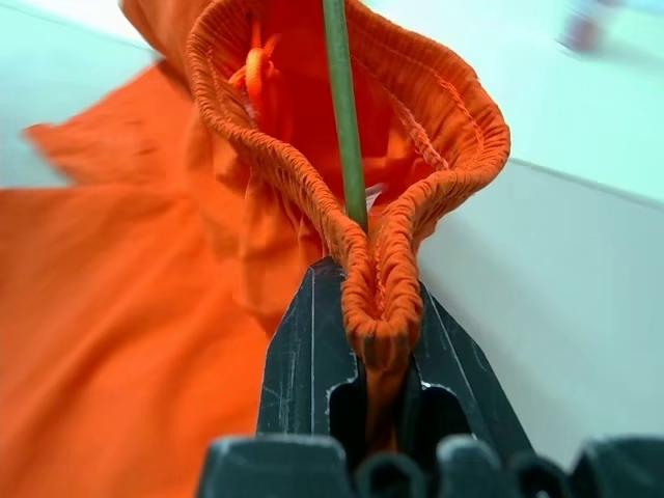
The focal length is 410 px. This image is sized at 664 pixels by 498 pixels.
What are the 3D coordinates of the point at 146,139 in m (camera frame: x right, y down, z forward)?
(-0.119, -0.071, 0.271)

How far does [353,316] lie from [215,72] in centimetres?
10.6

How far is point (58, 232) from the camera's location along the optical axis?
22.0 cm

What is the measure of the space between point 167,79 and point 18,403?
244 millimetres

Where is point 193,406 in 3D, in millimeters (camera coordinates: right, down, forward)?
(-54, 65, 166)

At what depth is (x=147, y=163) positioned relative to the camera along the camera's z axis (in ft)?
0.842

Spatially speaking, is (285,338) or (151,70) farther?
(151,70)

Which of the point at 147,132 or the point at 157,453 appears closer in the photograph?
the point at 157,453

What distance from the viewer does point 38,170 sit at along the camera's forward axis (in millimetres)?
252

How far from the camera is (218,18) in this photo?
134mm

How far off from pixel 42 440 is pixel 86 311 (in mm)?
56

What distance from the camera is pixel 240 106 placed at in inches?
5.16

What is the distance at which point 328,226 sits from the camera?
79 millimetres

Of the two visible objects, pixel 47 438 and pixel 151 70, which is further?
pixel 151 70

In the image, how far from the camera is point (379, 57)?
0.128 meters

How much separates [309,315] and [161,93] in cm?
29.5

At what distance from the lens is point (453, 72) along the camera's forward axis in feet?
0.386
